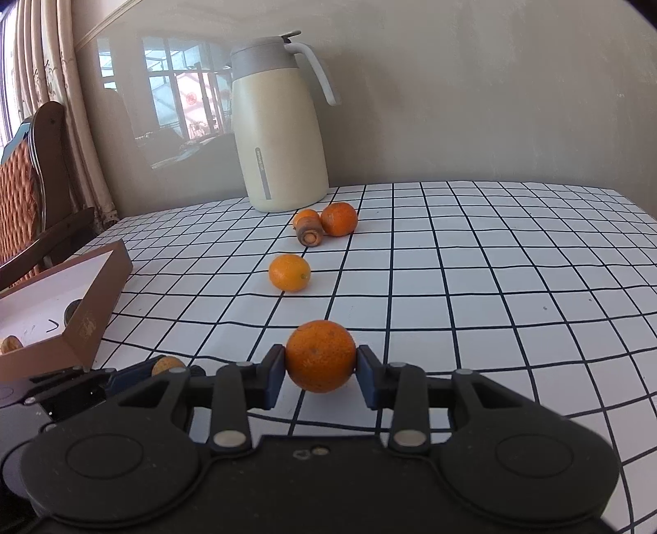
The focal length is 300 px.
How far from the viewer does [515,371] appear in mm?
157

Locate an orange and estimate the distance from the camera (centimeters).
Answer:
(320,355), 13.1 centimeters

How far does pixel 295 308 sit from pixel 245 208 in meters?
0.320

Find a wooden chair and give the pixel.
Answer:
(29, 180)

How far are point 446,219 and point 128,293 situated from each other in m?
0.403

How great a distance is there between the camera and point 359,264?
0.297 metres

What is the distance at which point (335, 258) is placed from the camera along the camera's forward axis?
313mm

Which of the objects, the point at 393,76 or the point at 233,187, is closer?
the point at 393,76

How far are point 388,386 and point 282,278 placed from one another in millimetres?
179

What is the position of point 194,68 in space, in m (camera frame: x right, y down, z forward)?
(-0.258, -0.426, 0.475)

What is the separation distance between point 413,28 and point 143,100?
586 mm

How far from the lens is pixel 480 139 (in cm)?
44.3

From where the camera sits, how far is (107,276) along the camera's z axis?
29.9 cm

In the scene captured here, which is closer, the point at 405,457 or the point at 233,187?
the point at 405,457

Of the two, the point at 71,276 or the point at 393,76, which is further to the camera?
the point at 393,76

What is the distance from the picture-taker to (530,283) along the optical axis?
22.2cm

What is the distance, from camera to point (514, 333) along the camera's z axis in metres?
0.183

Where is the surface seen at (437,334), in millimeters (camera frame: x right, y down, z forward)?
(80, 39, 200)

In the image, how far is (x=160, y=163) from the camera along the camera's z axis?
609 millimetres
